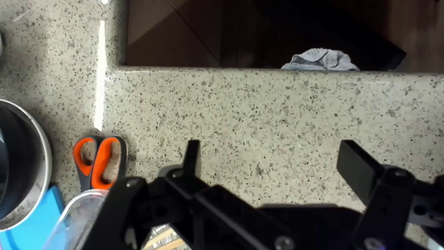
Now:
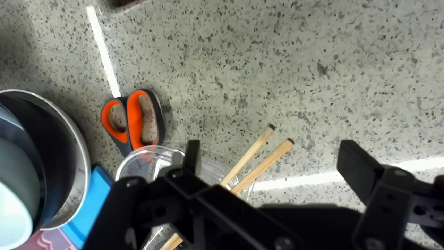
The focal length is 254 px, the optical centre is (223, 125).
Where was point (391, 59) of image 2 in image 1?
[308, 180]
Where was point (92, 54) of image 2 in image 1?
[87, 93]
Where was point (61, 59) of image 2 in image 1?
[59, 87]
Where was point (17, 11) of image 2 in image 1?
[38, 38]
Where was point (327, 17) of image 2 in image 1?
[272, 134]
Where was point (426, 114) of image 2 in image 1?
hidden
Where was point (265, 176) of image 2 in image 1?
hidden
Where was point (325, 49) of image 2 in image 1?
[265, 156]
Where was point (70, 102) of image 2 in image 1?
[53, 124]
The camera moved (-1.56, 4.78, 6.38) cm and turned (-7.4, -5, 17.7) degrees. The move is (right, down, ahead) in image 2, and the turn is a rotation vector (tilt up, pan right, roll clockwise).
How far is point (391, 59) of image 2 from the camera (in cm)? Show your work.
Match in image 1: (308, 180)
Lens distortion: small
With the camera's turn undone = (308, 180) rotated by (7.4, 5, -17.7) degrees = (340, 116)
Shift in y = 116 − 59 = 57 px
Pixels from centre = 116 − 125 = -9 px
Depth = (focal length × move down − pixels from centre × move ahead) ÷ shift = (254 × 4.78 − (-9) × 6.38) ÷ 57 = (1214.12 − (-57.42)) ÷ 57 = 1271.54 ÷ 57 = 22.3 cm
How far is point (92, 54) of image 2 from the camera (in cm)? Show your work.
Match in image 1: (87, 93)
Lens distortion: small
With the camera's turn undone = (87, 93) rotated by (7.4, 5, -17.7) degrees = (104, 100)
Shift in y = 100 − 54 = 46 px
Pixels from centre = 100 − 125 = -25 px
Depth = (focal length × move down − pixels from centre × move ahead) ÷ shift = (254 × 4.78 − (-25) × 6.38) ÷ 46 = (1214.12 − (-159.5)) ÷ 46 = 1373.62 ÷ 46 = 29.9 cm
